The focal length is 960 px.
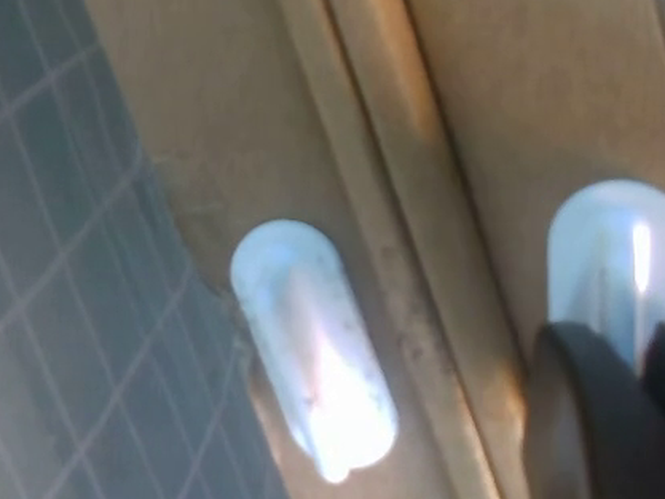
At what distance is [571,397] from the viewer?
0.100 m

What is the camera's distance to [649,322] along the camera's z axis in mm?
120

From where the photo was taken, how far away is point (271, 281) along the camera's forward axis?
0.432 feet

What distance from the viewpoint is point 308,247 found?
0.427ft

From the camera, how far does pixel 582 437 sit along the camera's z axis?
8.8cm

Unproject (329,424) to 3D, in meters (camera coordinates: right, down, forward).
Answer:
(-0.001, 0.025, 0.139)

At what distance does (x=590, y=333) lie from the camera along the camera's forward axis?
0.374ft

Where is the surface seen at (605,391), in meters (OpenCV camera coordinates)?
(0.026, 0.014, 0.096)

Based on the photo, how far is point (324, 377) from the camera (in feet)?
0.446

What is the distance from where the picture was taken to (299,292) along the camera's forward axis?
0.131 metres

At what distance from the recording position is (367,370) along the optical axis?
13.6 centimetres

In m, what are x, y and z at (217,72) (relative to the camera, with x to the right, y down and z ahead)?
(-0.015, -0.023, 0.123)
